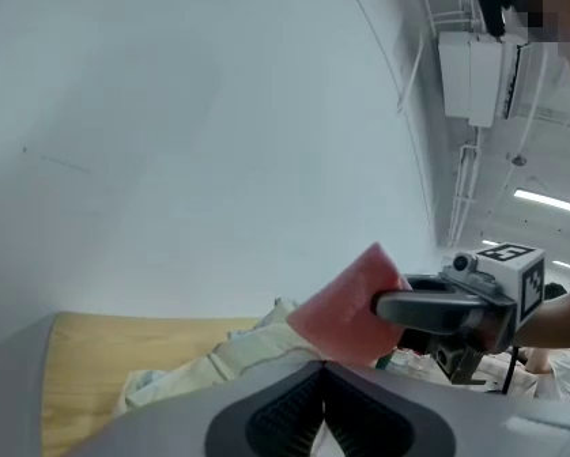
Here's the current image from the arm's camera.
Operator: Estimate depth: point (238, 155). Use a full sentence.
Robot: Relative to the camera, point (238, 155) sits at a depth of 49.6 centimeters.
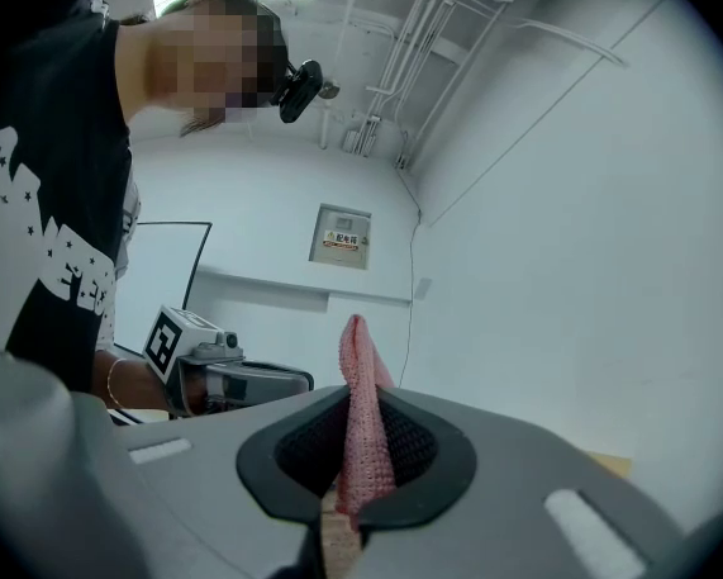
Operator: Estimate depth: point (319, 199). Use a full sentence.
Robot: Relative to the camera, point (319, 199) sits at a depth of 153.3 centimeters.
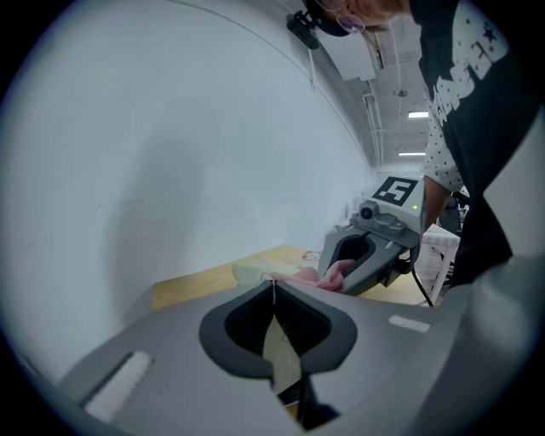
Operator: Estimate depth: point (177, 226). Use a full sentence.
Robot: Relative to the camera, point (177, 226) sits at a depth of 34.1 centimeters.
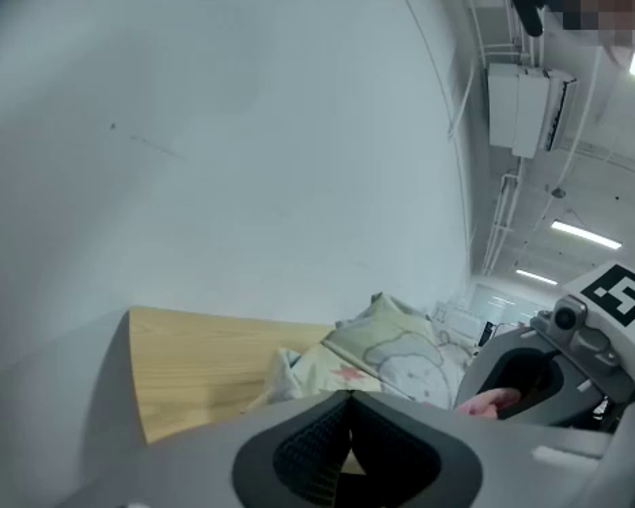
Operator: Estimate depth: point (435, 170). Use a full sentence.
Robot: Relative to the camera, point (435, 170) sits at a depth of 105.6 centimeters.
